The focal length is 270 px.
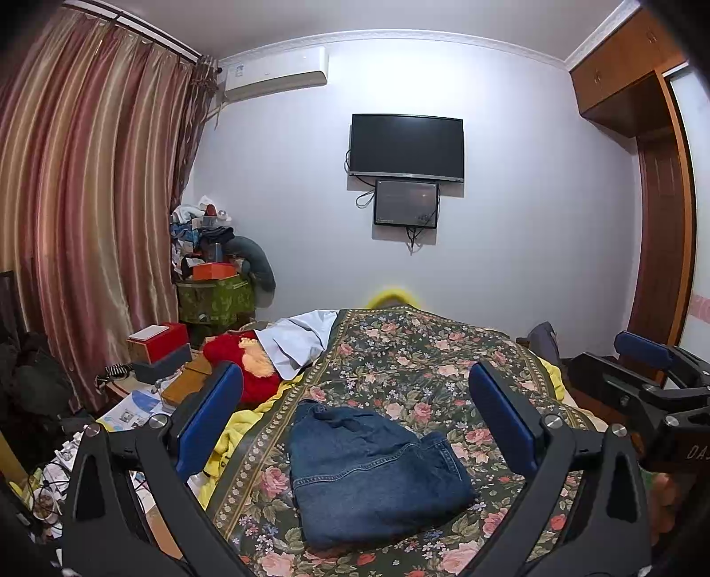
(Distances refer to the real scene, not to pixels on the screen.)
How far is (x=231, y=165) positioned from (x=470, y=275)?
1984mm

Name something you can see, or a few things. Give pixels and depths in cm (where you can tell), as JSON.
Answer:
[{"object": "white garment", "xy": [297, 337], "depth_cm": 91.3}, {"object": "cluttered green bin", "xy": [218, 298], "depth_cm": 156.0}, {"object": "floral bedspread", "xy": [426, 355]}, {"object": "red plush toy", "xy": [259, 388], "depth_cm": 67.5}]

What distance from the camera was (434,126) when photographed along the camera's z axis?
1.518 meters

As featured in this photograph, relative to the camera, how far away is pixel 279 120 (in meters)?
1.734

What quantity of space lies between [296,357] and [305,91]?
1912 millimetres

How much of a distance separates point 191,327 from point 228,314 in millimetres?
353

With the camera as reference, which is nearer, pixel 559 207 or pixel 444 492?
pixel 444 492

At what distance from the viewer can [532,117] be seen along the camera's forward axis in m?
1.412

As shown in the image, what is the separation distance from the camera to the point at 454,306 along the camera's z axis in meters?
1.800

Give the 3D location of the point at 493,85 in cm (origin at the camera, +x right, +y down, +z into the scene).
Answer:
(102.0, -149.1, 141.5)

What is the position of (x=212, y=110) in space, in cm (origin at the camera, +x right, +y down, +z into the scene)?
(-126.3, -155.4, 178.4)

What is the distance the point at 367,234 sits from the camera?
5.925 ft

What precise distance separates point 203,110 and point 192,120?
0.501 ft

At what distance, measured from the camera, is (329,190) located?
1786 millimetres

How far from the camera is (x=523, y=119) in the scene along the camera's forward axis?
4.701ft

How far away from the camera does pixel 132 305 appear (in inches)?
52.41

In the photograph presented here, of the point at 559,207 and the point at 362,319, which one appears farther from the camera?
the point at 559,207

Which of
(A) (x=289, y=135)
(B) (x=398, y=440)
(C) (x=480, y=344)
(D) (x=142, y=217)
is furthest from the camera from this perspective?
(A) (x=289, y=135)
